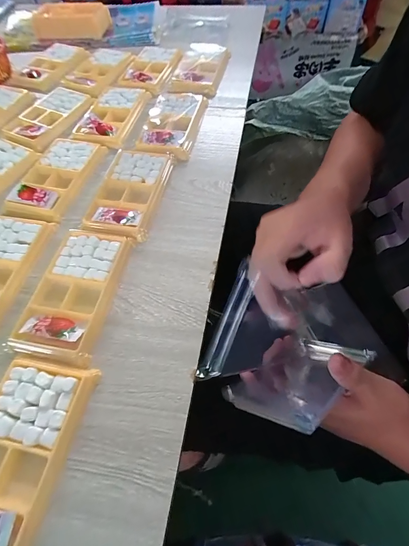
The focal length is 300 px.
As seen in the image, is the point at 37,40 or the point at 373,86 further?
the point at 37,40

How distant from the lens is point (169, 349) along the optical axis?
0.262 m

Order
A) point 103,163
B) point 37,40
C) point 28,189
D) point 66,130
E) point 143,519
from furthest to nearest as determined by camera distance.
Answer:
point 37,40
point 66,130
point 103,163
point 28,189
point 143,519

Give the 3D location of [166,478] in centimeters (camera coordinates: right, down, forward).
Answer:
(-2.7, 14.7, 21.4)

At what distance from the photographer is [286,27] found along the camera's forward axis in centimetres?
126.0

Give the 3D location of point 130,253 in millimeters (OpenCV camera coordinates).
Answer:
(-78, -20, 312)

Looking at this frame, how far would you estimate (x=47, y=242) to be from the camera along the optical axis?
1.079ft

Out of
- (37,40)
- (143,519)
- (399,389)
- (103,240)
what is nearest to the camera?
(143,519)

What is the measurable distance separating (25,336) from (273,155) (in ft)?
2.483

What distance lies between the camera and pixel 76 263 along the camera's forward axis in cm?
30.3

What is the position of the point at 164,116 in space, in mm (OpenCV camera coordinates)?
(-58, -225, 424)

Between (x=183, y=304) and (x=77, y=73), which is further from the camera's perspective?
(x=77, y=73)

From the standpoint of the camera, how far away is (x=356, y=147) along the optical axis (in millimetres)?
346

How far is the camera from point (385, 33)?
1.684m

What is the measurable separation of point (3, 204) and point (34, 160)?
0.289 feet

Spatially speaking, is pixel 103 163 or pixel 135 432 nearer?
pixel 135 432

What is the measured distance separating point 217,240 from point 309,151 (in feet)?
2.259

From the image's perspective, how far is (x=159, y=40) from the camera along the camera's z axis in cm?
58.2

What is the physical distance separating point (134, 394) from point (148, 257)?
0.439 feet

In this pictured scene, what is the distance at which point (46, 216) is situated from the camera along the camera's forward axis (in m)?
0.346

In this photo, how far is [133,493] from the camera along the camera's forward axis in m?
0.212

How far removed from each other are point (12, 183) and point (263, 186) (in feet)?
2.153

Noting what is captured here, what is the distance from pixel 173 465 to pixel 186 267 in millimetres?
170
